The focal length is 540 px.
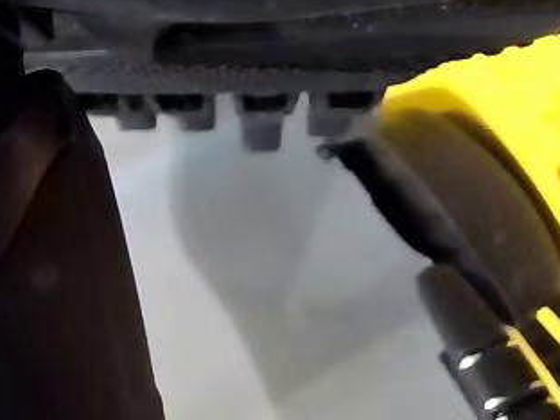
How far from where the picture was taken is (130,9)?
59 mm

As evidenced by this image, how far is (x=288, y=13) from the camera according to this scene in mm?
63

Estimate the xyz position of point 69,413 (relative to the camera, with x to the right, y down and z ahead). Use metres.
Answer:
(-0.025, 0.024, 0.063)

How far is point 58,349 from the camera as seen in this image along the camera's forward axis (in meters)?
0.060

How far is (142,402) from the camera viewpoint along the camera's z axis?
7.9cm

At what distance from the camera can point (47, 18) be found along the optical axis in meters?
0.062

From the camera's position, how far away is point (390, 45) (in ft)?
0.257

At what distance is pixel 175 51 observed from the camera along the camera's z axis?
0.240 feet

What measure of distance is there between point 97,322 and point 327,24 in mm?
50

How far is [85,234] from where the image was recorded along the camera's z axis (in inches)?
2.58

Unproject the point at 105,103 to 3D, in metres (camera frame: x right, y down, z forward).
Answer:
(-0.033, -0.020, 0.098)

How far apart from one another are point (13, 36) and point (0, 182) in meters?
0.022

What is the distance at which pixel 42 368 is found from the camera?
0.191 ft

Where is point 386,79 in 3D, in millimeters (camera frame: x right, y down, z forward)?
(17, -21, 89)

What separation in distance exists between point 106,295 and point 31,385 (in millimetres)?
15
